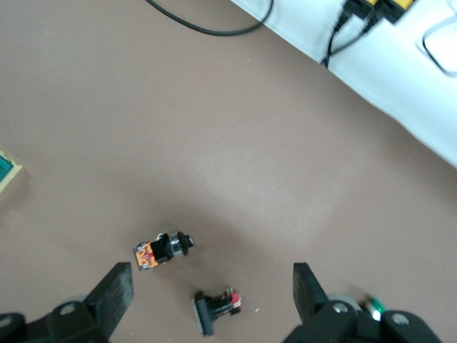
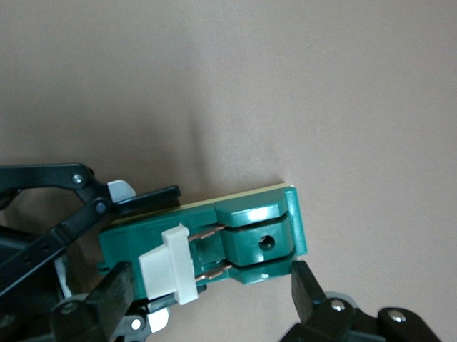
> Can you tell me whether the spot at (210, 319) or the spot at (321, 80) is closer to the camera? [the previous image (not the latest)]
the spot at (210, 319)
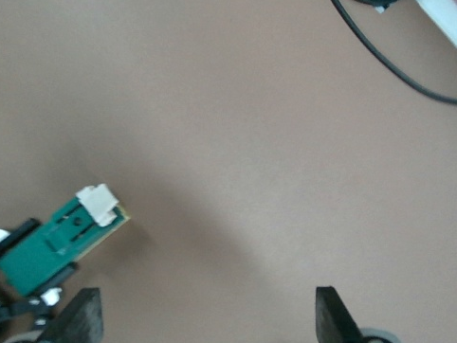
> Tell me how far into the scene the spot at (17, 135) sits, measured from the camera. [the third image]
about 38.9 centimeters
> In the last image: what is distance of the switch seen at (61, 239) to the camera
about 34.9 centimeters
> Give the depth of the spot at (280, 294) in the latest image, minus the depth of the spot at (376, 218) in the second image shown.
17.7 centimeters
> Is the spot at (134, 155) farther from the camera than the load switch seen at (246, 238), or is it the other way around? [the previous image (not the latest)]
the spot at (134, 155)
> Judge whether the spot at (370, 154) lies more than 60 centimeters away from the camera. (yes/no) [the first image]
no
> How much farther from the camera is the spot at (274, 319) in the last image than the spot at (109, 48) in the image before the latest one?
20.3 centimeters
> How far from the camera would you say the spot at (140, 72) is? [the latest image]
about 39.7 centimeters
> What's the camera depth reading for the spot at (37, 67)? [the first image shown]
about 42.5 centimeters
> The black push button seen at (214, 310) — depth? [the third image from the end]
about 37.5 centimeters
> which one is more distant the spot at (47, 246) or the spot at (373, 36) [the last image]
the spot at (373, 36)
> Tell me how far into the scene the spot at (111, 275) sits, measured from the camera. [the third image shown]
about 38.0 centimeters
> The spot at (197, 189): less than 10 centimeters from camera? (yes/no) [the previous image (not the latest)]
no
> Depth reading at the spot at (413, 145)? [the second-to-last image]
about 20.5 centimeters
